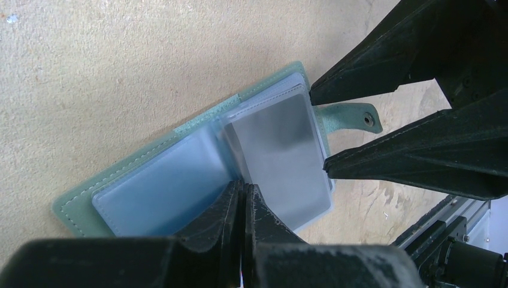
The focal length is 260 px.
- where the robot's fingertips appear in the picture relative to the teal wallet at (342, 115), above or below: below
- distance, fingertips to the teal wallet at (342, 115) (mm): 93
